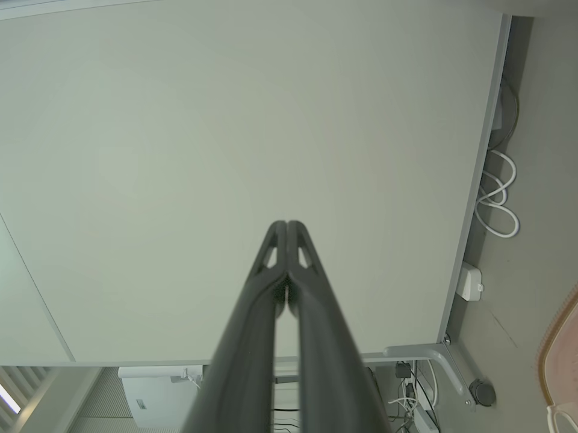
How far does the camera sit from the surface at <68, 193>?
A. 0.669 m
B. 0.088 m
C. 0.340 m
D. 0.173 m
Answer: A
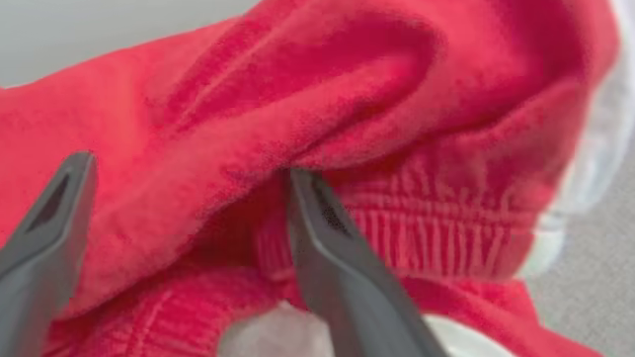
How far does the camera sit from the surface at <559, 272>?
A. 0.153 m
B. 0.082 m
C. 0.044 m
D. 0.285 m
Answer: D
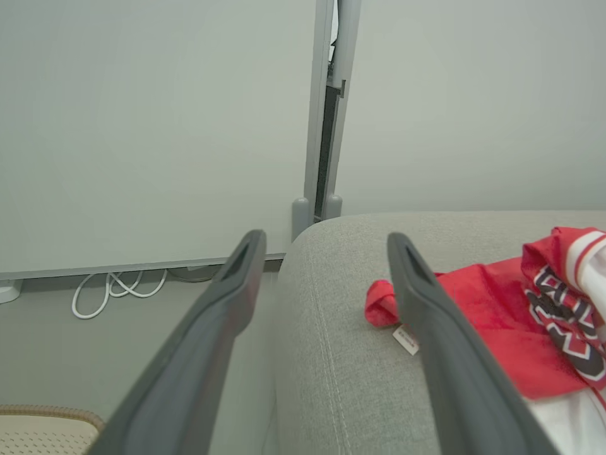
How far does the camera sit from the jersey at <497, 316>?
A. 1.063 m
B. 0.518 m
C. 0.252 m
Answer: C
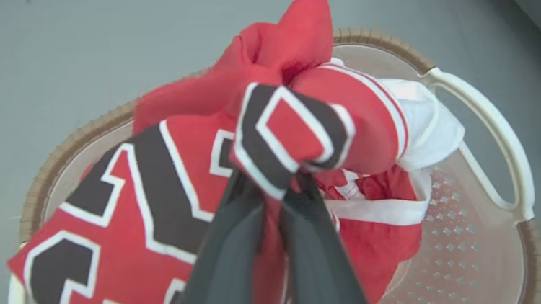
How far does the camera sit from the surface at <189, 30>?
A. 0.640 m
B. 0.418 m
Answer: B
